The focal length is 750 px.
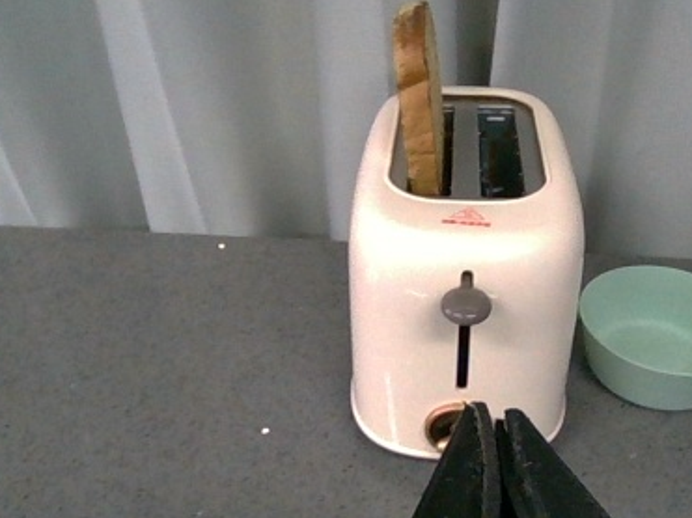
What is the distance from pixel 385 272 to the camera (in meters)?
0.377

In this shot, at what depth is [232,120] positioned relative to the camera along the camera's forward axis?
637 millimetres

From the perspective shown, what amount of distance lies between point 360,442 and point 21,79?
1.387ft

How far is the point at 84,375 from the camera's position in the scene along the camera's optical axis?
21.46 inches

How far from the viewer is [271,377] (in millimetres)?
530

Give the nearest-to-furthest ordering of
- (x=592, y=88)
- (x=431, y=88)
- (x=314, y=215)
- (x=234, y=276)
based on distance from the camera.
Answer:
(x=431, y=88)
(x=592, y=88)
(x=234, y=276)
(x=314, y=215)

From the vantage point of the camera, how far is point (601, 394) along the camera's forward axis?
1.618 ft

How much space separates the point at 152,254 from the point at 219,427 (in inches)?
9.41

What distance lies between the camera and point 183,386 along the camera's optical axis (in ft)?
1.733

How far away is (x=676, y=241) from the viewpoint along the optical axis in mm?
620

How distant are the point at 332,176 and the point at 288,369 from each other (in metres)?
0.195

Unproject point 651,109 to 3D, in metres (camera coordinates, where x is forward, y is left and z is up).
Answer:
(0.566, -0.241, 0.118)

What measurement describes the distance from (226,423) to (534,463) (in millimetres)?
430

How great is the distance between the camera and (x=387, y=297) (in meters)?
0.383

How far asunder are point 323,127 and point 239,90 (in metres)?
0.074

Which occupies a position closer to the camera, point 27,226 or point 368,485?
point 368,485

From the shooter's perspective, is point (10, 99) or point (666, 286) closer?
point (666, 286)

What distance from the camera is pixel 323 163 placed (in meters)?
0.655

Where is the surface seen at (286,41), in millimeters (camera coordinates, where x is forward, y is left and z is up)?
(606, 46, 173)

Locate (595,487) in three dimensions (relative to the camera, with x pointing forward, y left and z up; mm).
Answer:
(428, -149, -136)

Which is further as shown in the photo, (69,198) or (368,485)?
(69,198)

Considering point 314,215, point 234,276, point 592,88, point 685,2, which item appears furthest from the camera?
point 314,215

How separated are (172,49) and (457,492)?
0.560m
